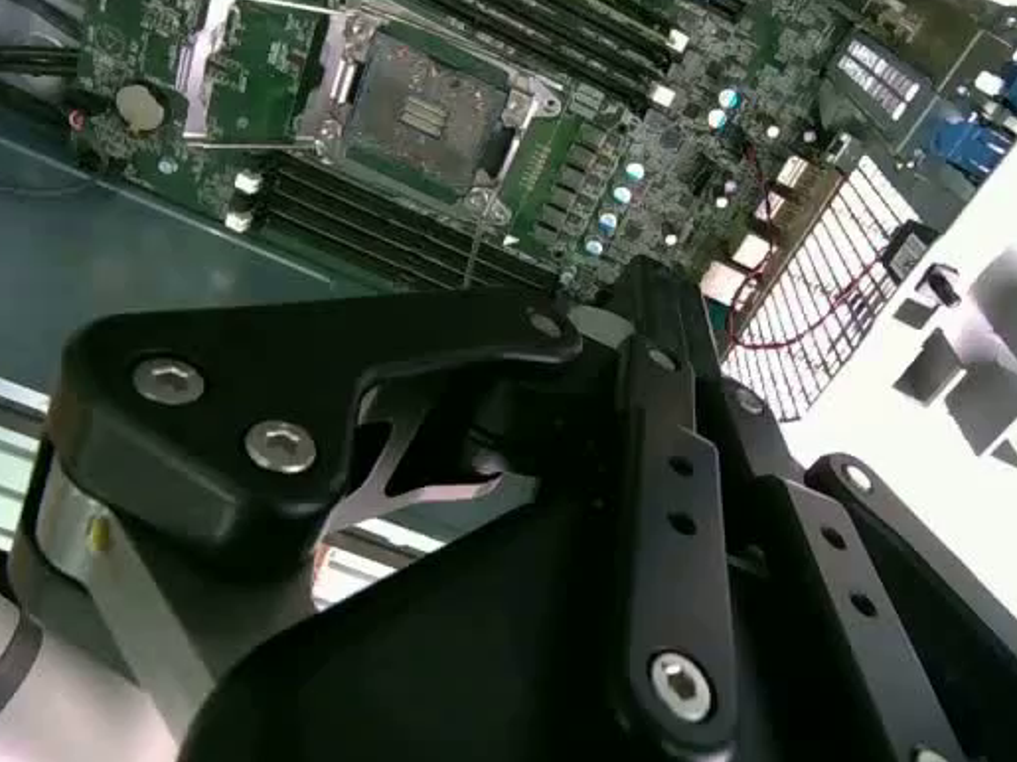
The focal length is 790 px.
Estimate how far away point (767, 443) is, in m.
0.12
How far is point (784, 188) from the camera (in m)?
0.33
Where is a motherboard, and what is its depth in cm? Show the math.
Pixel: (411, 85)
Opposite edges: (83, 92), (816, 92)
Size in the image = 816 - 83 = 733 px
Actual size: about 31.8 cm
Depth = focal length * actual size / size in the image = 790 * 31.8 / 733 = 34.3 cm
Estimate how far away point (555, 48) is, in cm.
32.2
